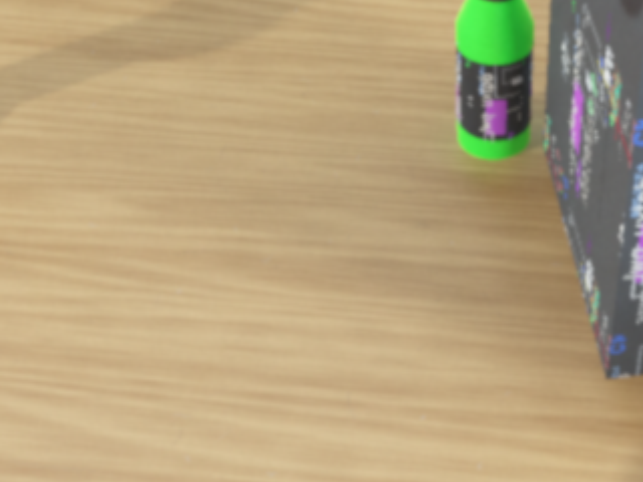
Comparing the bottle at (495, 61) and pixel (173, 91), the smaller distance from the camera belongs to the bottle at (495, 61).
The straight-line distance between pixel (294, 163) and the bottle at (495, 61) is 14 centimeters.
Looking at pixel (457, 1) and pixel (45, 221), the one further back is pixel (457, 1).
